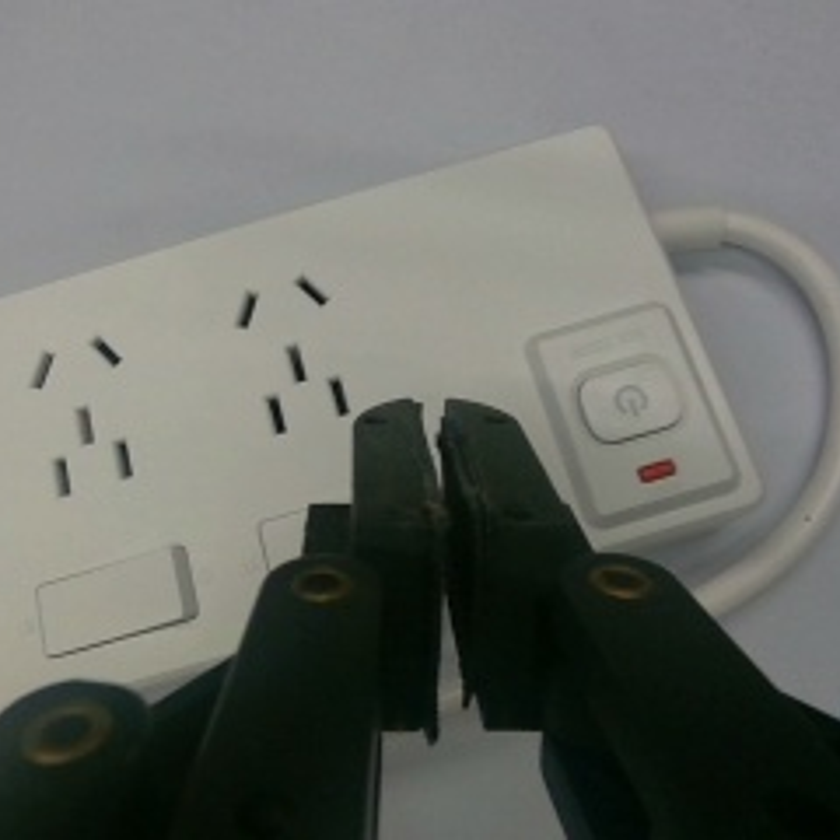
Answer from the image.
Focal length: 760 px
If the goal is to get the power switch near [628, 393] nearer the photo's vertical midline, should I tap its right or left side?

right

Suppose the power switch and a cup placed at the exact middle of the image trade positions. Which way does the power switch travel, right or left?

left

